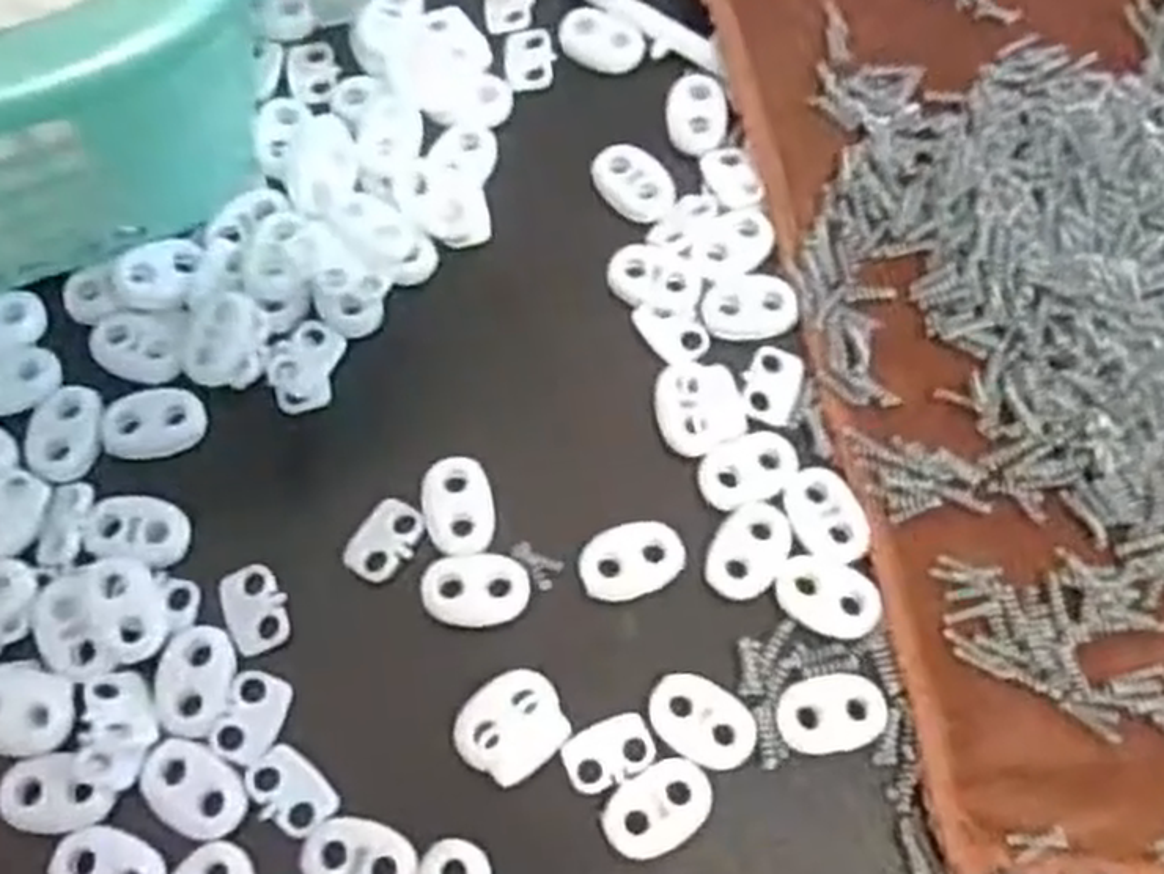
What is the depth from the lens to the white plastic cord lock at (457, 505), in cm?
26.1
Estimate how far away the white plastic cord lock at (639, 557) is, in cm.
25.8
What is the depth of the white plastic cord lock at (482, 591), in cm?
25.4
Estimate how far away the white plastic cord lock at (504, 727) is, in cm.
24.3
